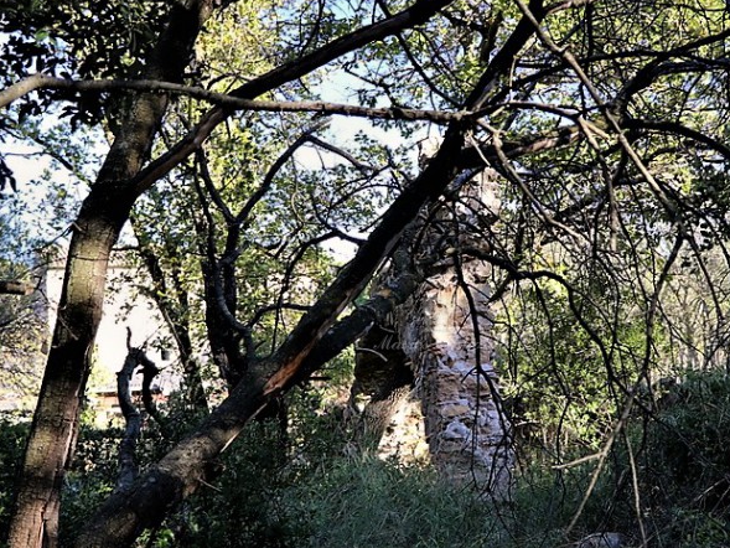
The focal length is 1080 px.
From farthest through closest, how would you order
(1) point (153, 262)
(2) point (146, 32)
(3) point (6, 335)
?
(3) point (6, 335) → (1) point (153, 262) → (2) point (146, 32)

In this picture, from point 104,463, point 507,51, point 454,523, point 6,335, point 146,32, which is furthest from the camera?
point 6,335

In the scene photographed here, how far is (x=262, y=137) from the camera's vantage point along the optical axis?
10.5m

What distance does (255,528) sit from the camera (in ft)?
17.0

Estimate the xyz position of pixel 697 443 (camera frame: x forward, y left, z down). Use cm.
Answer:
(765, -240, 122)

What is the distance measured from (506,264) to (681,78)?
2.11 m

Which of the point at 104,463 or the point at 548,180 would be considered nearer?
the point at 548,180

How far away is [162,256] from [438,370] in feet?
9.58

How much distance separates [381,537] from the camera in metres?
7.27

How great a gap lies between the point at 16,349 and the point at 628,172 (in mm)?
13709

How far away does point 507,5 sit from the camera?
26.1ft

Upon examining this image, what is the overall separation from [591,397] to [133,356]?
6.27m

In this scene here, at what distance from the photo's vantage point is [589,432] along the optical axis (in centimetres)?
932

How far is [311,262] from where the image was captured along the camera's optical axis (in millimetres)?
10793

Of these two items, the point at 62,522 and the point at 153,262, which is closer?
the point at 62,522

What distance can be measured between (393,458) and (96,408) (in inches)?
114

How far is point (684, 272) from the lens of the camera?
10.4m

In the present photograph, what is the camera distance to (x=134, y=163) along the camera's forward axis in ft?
11.8

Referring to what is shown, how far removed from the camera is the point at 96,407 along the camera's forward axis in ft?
27.2

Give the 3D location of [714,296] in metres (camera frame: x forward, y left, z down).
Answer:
(2.99, -0.98, 0.06)

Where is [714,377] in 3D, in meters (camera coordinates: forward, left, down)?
(8.32, -2.75, 0.81)

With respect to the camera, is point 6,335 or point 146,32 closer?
point 146,32

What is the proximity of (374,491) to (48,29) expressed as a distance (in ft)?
14.3
